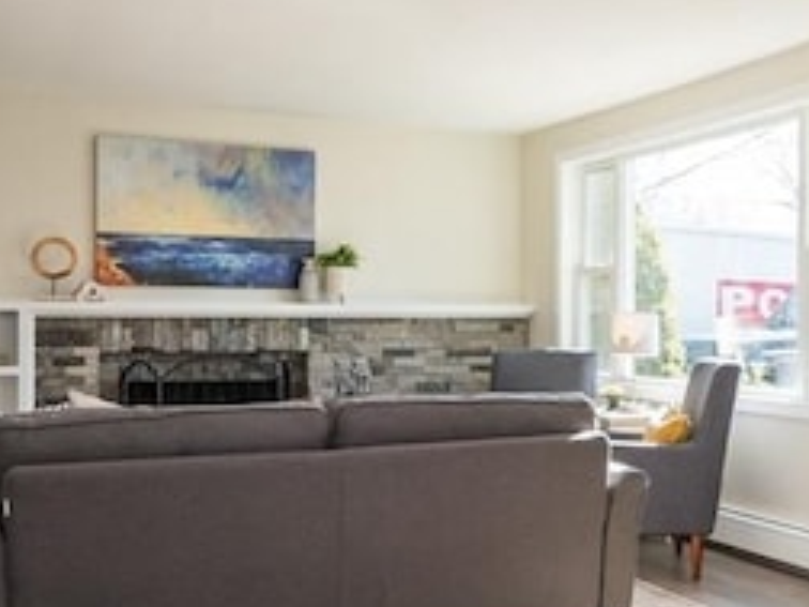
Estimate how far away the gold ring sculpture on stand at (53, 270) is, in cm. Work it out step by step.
Opposite edges: (52, 235), (52, 298)
Physical size ≈ 36.3 cm
Size in the image = 298 - 235 = 63 px
Focal length ≈ 1130 px
Distance = focal length * physical size / size in the image = 1130 * 36.3 / 63 = 651.1 cm
